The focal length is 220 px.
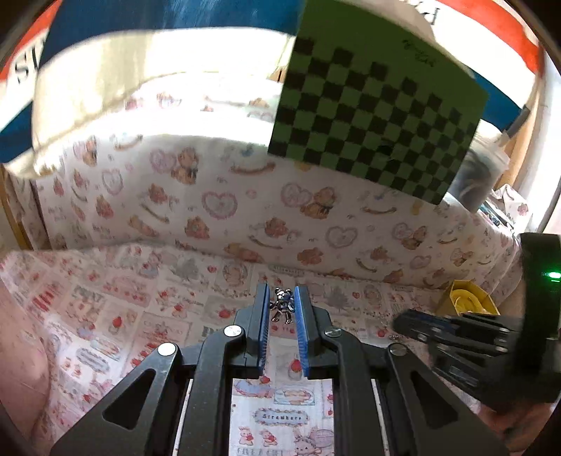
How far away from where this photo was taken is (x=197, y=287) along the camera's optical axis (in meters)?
0.207

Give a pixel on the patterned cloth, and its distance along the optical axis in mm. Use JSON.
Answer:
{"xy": [140, 298], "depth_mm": 180}

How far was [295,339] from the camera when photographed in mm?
186

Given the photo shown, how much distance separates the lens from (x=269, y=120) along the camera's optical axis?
248 millimetres

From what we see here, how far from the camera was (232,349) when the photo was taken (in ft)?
0.245

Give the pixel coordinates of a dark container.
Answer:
(480, 175)

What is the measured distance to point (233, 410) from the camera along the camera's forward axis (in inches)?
4.81

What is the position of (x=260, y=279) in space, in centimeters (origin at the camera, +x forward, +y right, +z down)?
(23.5, -2.0, 5.0)

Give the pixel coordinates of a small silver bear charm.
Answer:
[282,303]

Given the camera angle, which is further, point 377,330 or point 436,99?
point 377,330

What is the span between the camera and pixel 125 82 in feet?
0.253

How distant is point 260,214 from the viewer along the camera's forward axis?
211 millimetres

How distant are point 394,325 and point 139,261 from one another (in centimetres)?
28.3

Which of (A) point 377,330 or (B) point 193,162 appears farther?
(A) point 377,330

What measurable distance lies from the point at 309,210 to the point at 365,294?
136 mm

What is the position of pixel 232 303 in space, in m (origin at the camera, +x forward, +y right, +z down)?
(0.203, -0.046, 0.069)

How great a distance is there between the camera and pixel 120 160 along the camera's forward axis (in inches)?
6.64

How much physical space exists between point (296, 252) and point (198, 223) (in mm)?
114

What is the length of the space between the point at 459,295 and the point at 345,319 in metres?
0.218

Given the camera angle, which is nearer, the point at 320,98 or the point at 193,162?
the point at 320,98
